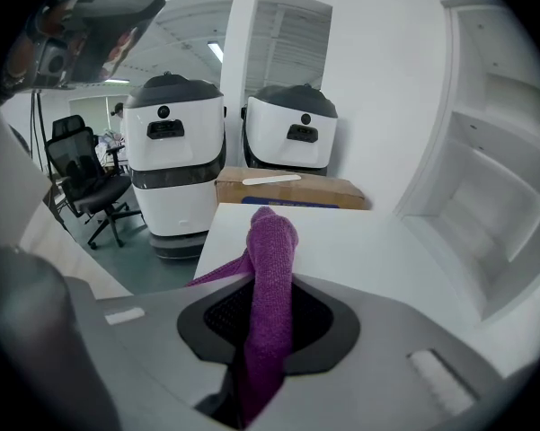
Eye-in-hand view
what depth is pixel (352, 109) at
614 mm
How much distance separates the camera from pixel (259, 328)?
71 mm
Kindly provide the distance between the purple cloth @ (270, 268) and pixel (382, 224).
239 mm
I need to know: is the purple cloth @ (270, 268) over 40 mm from the camera? Write 1 for yes and 0 for no.
1
